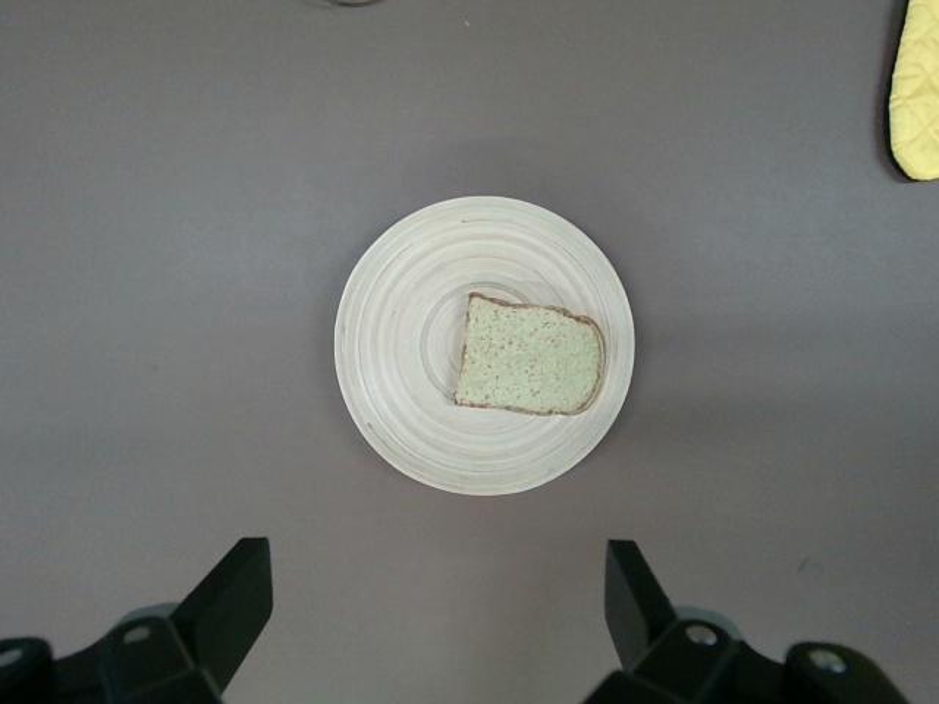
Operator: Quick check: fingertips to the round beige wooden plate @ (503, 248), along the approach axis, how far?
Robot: 424 mm.
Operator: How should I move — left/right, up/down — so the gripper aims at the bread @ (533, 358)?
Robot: 69 mm right and 26 mm up.
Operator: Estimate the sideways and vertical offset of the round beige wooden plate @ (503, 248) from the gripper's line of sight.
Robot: 40 mm right and 136 mm up.
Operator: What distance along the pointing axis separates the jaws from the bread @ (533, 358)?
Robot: 417 mm.
